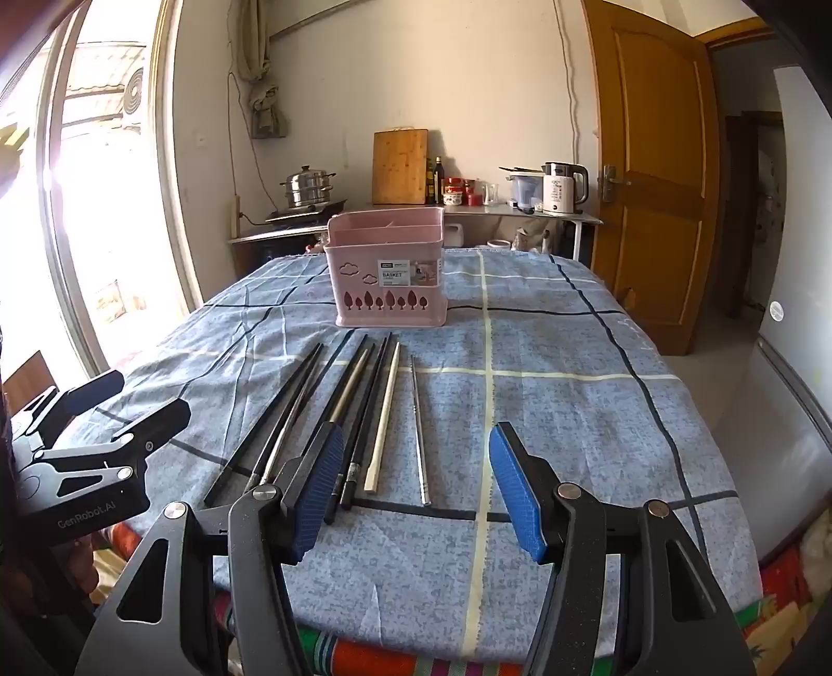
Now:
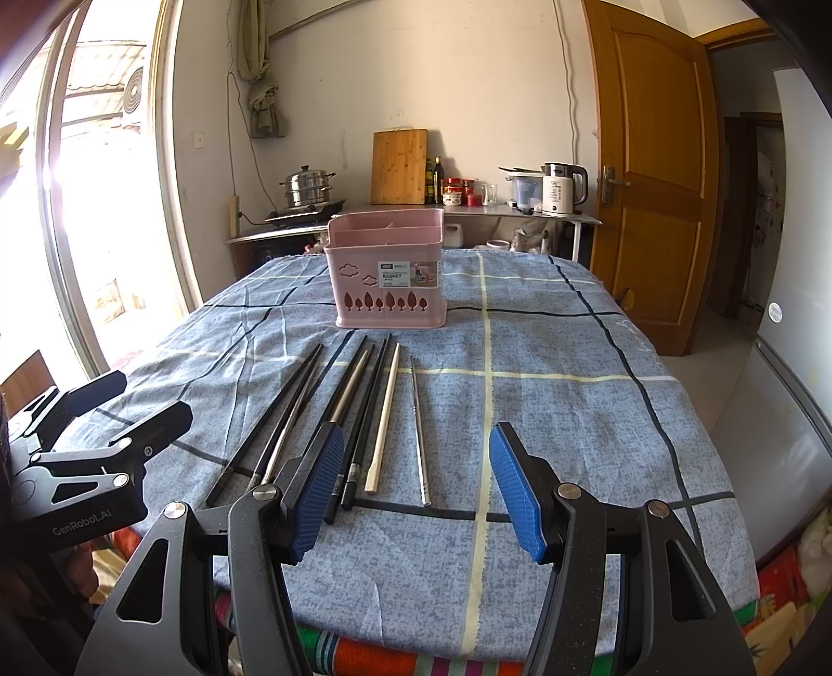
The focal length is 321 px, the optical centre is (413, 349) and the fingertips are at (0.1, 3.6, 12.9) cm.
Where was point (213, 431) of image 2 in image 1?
[213, 430]
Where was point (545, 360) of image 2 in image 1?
[547, 358]
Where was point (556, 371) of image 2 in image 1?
[557, 370]
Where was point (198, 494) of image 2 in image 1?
[197, 494]
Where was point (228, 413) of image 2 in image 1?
[227, 412]
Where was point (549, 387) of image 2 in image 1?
[551, 386]
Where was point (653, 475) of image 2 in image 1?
[656, 474]
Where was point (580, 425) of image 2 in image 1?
[582, 424]
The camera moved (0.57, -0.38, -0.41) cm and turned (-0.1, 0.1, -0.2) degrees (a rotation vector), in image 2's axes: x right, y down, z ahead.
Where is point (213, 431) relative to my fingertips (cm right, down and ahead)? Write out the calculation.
Match in image 1: (213, 430)
Lens distortion: too large to triangulate
Depth by eye: about 25.4 cm
Right of the camera: about -19.0 cm
Down from the camera: about 7.8 cm
From the fingertips = (right, down, depth) - fingertips = (-19.0, 7.8, 25.4) - (0.1, 3.6, 12.9) = (-19.1, 4.2, 12.5) cm
Is that point where the fingertips would close? no
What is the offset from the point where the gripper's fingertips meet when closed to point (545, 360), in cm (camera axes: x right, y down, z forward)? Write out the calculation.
Match in image 1: (547, 358)
Lens distortion: small
Without the rotation = (547, 358) rotated by (0.1, -0.1, 0.2) degrees = (546, 358)
Shift in y = 358 - 360 = -2 px, too small to triangulate
Depth by eye: about 32.3 cm
Right of the camera: about 14.1 cm
Down from the camera: about 1.2 cm
From the fingertips = (right, down, depth) - fingertips = (14.1, 1.2, 32.3) - (0.1, 3.6, 12.9) = (14.0, -2.4, 19.4) cm
Is that point where the fingertips would close? no
